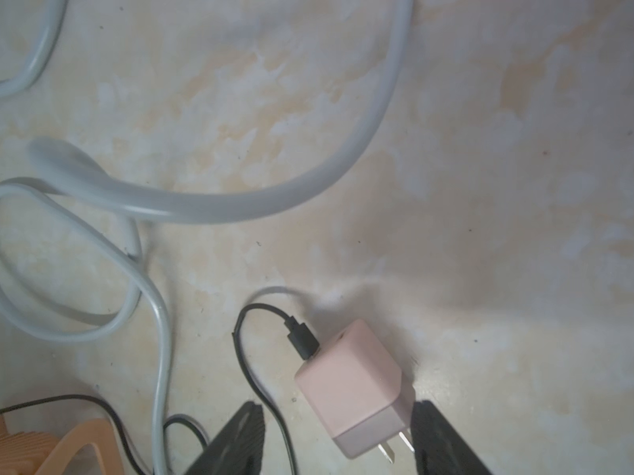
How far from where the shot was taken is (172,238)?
0.548 ft

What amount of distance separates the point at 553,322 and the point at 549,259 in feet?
0.088

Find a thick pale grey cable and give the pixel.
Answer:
(208,207)

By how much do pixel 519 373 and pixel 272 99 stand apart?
172 millimetres

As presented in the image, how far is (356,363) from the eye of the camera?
110mm

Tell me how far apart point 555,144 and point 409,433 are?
0.145 m

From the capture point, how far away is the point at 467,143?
113 mm

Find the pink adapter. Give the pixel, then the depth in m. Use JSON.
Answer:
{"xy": [352, 386], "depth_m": 0.110}

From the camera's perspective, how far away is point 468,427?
4.94 inches

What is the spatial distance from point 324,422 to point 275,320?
5.6cm

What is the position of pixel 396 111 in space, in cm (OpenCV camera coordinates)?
(3.6, -5.3, 12.1)

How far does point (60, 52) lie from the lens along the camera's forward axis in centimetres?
17.5

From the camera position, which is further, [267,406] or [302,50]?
[267,406]

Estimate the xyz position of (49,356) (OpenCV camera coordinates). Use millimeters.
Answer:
(-203, 85, 216)

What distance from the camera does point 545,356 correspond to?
4.39 inches

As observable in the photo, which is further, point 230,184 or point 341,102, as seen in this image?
point 230,184

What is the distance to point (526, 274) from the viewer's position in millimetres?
111

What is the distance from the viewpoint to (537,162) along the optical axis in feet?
0.346

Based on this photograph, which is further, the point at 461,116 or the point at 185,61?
the point at 185,61
